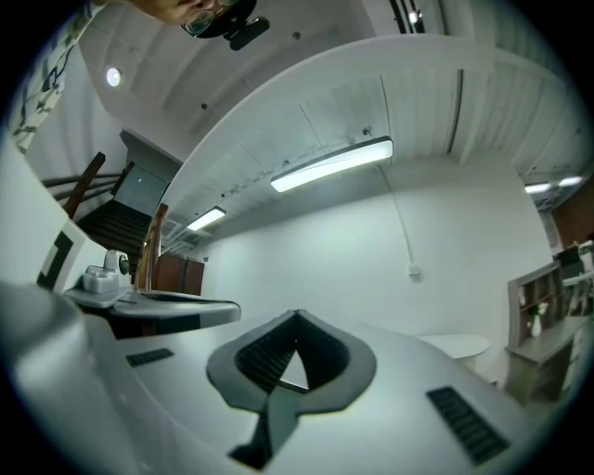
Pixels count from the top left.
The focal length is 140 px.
Compared to the spot at pixel column 289, row 136, how much farther from the lens is the spot at pixel column 265, row 295? A rough figure will do. Reply in plain English. Something like 0.5 meters.
What distance separates the spot at pixel column 314, row 247 from the camera? A rough figure will do. Reply in plain English. It's about 1.6 meters away.
If I'm looking through this camera, how far away is the spot at pixel column 243, row 186? A rough figure will do. Reply in plain English. Approximately 1.8 meters.
